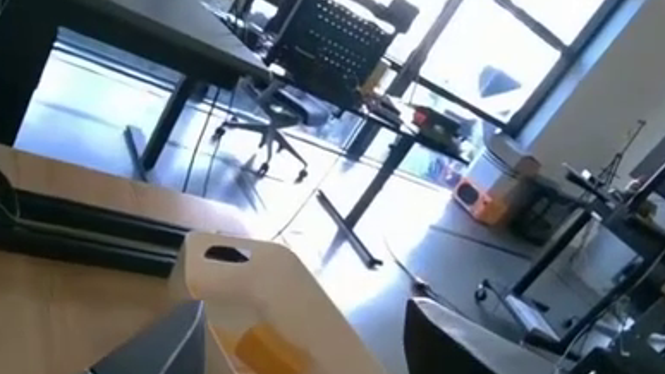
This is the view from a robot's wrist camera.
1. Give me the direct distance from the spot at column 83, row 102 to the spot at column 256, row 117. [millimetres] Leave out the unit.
1224
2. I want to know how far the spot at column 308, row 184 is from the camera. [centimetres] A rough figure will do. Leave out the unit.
386
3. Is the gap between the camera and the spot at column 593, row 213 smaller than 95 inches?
No
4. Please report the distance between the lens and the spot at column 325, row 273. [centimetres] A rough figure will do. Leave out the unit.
285
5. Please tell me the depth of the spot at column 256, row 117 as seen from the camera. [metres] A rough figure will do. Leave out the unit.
3.77
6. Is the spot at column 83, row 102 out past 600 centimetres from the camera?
No
